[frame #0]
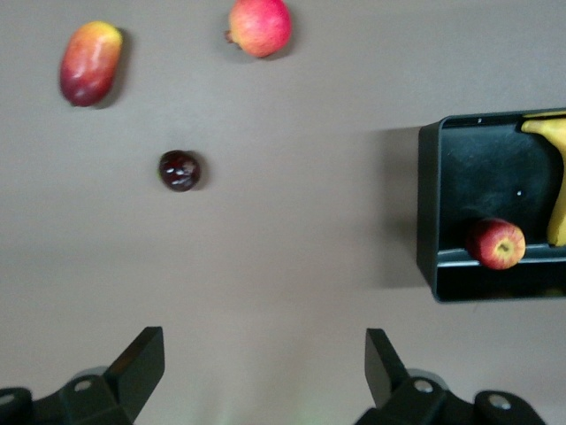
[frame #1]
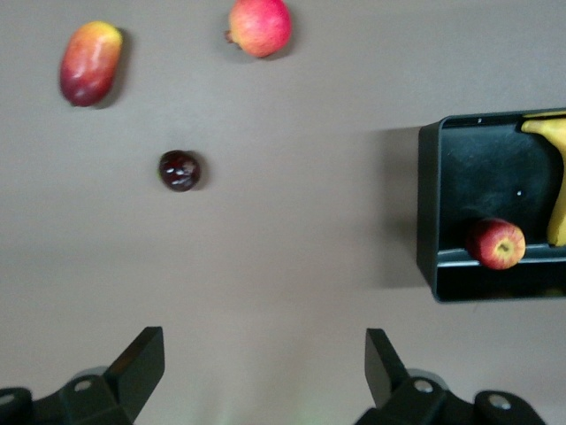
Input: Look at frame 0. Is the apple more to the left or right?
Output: right
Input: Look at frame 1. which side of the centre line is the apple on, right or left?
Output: right
